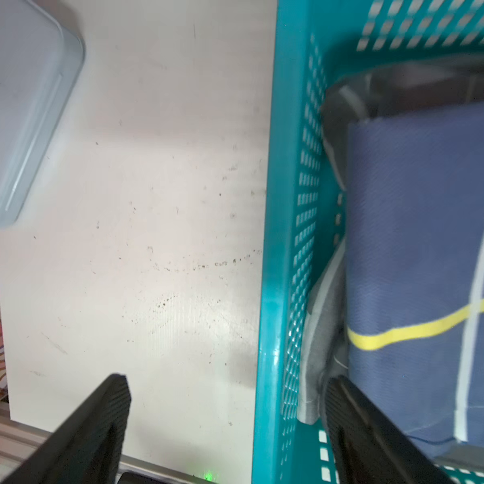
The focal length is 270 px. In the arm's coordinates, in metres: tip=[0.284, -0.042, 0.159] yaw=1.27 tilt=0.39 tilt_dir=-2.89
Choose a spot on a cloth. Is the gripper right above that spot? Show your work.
Cloth: at (478, 259)
Spot straight below the gripper: (261, 273)
Offset right in the image ~ 0.115 m
Offset up in the image ~ 0.034 m
Image right, in the arm's axes = (cos(yaw), sin(yaw)) = (cos(1.27), sin(1.27)) = (0.296, 0.955)
Image up, in the arm's axes = (-sin(yaw), cos(yaw)) = (-0.955, 0.296)
Move = offset right * image right + offset up * image up = 0.115 * (0.296, 0.955) + 0.034 * (-0.955, 0.296) = (0.002, 0.120) m
Goal = tip + move = (0.284, -0.042) + (0.002, 0.120) = (0.286, 0.078) m
Length of the move = sqrt(0.002**2 + 0.120**2) = 0.120 m
Lined up (within 0.02 m)? 0.120 >= 0.02, so no
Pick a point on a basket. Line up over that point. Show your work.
Basket: at (336, 37)
Spot straight below the gripper: (261, 273)
Offset right in the image ~ 0.048 m
Offset up in the image ~ 0.158 m
Image right, in the arm's axes = (cos(yaw), sin(yaw)) = (cos(1.27), sin(1.27)) = (0.296, 0.955)
Image up, in the arm's axes = (-sin(yaw), cos(yaw)) = (-0.955, 0.296)
Move = offset right * image right + offset up * image up = 0.048 * (0.296, 0.955) + 0.158 * (-0.955, 0.296) = (-0.137, 0.093) m
Goal = tip + move = (0.284, -0.042) + (-0.137, 0.093) = (0.147, 0.051) m
Length of the move = sqrt((-0.137)**2 + 0.093**2) = 0.166 m
Lined up to begin with (within 0.02 m)? 0.166 >= 0.02, so no
